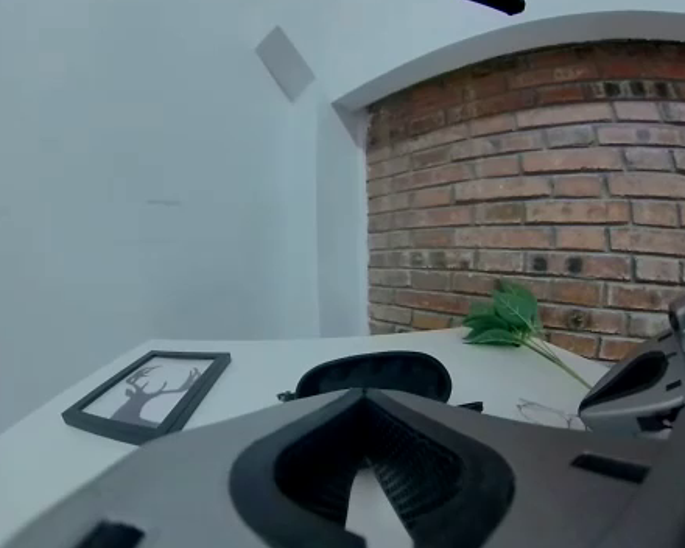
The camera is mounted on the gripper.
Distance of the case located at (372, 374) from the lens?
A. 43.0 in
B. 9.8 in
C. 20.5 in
B. 9.8 in
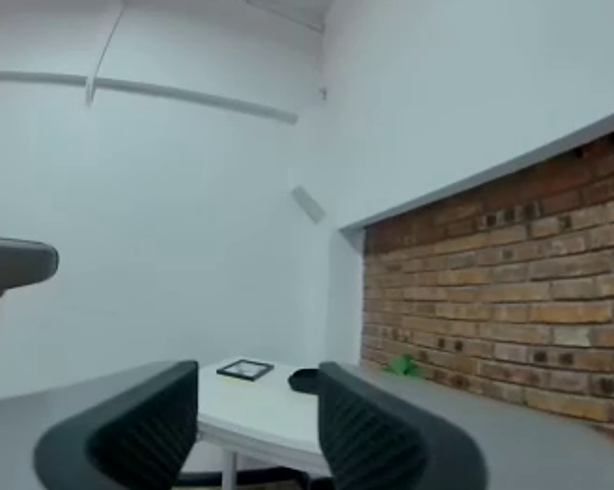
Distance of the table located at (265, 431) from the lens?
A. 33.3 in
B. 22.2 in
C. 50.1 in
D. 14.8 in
B. 22.2 in
